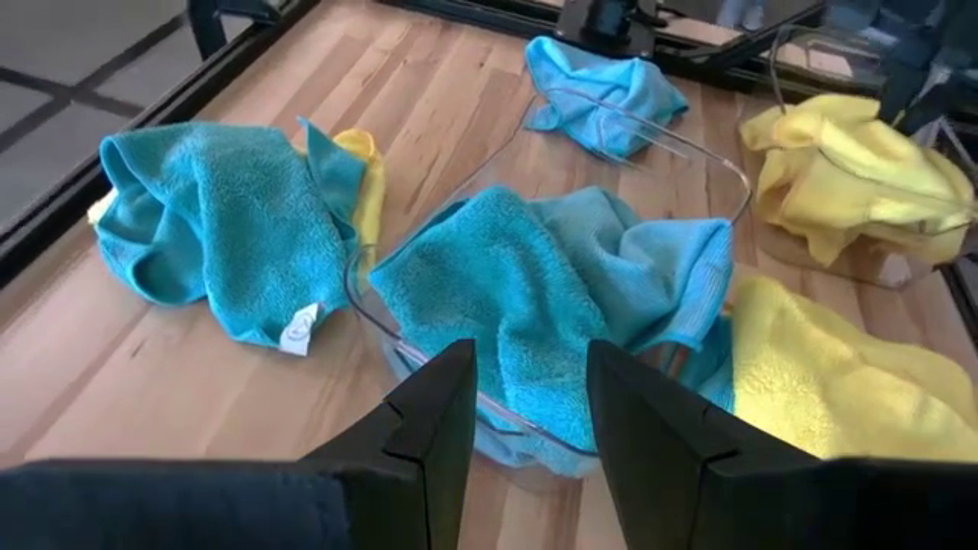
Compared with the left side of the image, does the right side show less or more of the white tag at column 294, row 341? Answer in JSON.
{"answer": "less"}
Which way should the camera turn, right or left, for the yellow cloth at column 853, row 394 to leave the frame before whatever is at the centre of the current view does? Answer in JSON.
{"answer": "left"}
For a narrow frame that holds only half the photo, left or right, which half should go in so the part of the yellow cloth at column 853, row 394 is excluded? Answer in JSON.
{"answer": "left"}
